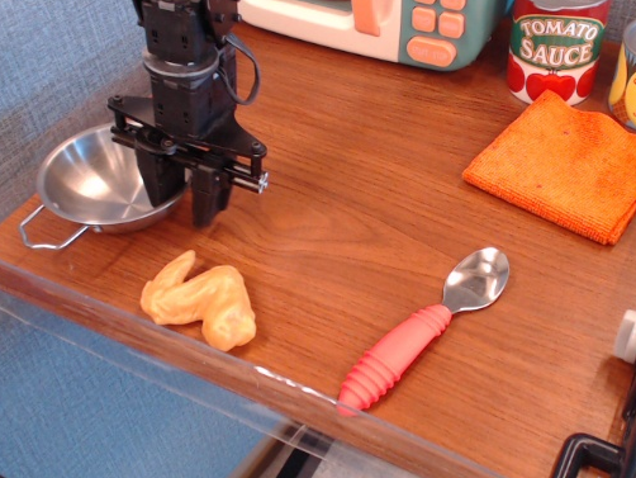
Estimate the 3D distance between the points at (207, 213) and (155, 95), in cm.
7.7
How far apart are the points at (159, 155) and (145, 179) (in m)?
0.021
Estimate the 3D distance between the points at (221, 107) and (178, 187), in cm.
7.0
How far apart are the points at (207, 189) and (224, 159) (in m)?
0.021
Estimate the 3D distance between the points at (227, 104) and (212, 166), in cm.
4.1
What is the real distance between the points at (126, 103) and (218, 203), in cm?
8.0
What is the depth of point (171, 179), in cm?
47.9
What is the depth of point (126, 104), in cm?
45.3
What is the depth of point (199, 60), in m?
0.408
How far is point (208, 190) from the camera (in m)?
0.449
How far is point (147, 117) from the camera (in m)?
0.446
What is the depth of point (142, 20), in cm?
40.7
